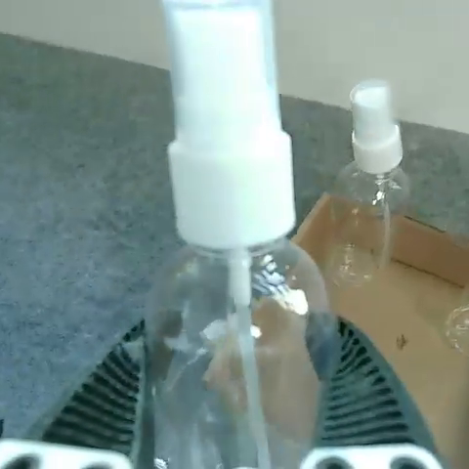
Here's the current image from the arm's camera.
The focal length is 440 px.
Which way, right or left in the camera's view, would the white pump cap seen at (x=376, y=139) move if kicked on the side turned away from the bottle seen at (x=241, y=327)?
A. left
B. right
A
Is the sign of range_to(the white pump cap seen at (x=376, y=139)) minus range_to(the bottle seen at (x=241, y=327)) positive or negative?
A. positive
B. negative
A
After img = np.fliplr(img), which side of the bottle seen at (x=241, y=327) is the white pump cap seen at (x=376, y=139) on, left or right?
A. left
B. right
A
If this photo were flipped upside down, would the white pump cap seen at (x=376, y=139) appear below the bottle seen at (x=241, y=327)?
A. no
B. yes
B
